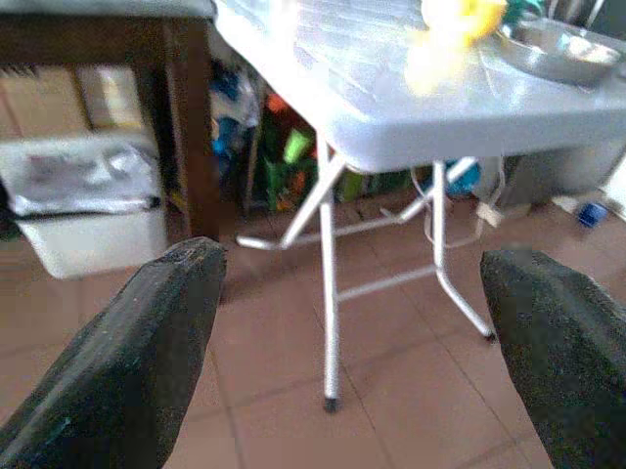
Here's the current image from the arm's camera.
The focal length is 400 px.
<question>checking depth order, the surface at (398, 110) or the surface at (56, 211) nearer the camera?</question>
<answer>The surface at (398, 110).</answer>
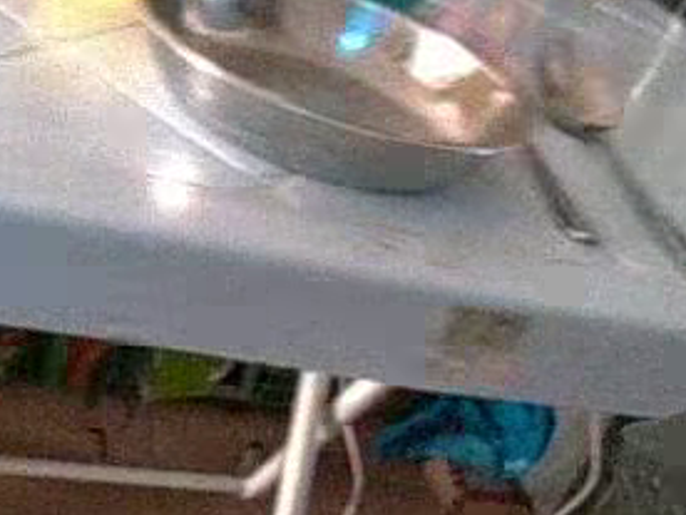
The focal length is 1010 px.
<question>checking depth order, the surface at (301, 207) or the plate located at (324, 38) nearer the camera?</question>
<answer>The surface at (301, 207).</answer>
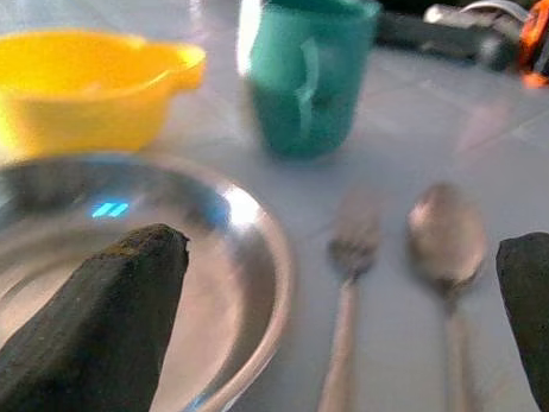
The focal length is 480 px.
<question>checking depth order, the fork located at (341, 328) or the surface at (430, 249) nearer the camera?</question>
<answer>The fork located at (341, 328).</answer>
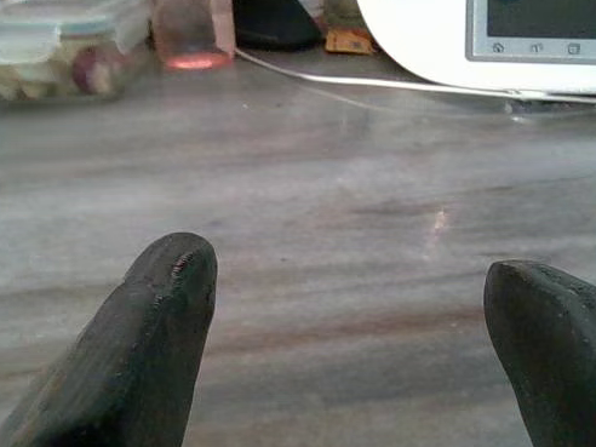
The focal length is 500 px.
<question>checking depth order, the pink-tinted bottle located at (187, 7) or the lidded plastic food box located at (46, 41) nearer the camera?</question>
<answer>The lidded plastic food box.</answer>
